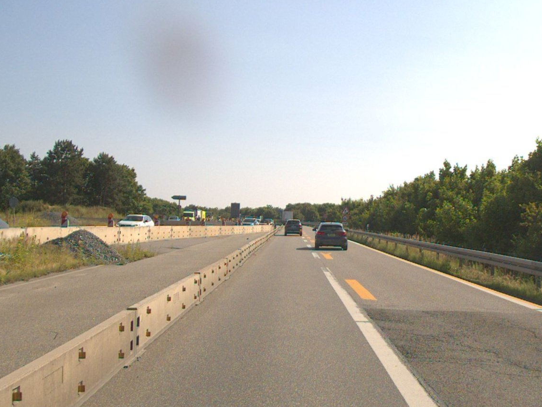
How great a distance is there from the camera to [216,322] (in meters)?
11.5

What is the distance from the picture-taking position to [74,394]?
6029 mm

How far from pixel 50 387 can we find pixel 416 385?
332 cm

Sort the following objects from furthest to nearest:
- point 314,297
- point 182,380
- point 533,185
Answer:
point 533,185
point 314,297
point 182,380

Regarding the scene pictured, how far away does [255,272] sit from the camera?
2267cm

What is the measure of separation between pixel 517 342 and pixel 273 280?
33.2 ft

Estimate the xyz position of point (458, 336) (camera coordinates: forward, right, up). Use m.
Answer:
(10.57, 2.61, -1.76)

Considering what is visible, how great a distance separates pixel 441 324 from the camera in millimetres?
11540

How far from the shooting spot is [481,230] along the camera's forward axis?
36719 millimetres

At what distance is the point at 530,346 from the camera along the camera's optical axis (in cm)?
981

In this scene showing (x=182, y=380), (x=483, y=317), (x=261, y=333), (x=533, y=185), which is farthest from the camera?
(x=533, y=185)

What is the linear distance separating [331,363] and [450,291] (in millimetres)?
9920

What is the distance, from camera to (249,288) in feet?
57.0

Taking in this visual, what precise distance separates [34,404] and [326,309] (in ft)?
28.3

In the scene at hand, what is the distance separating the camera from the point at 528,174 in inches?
1409

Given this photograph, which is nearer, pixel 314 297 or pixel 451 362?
pixel 451 362

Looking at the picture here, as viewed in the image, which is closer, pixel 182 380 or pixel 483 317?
pixel 182 380

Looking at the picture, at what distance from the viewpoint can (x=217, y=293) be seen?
16.0 m

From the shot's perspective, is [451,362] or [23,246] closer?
[451,362]

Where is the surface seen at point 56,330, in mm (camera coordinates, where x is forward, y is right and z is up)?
(10381, -2838, -1606)

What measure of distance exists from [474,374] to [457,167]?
56.6 metres

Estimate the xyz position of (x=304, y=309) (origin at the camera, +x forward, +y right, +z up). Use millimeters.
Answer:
(13256, 578, -1740)

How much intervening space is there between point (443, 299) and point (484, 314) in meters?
2.73
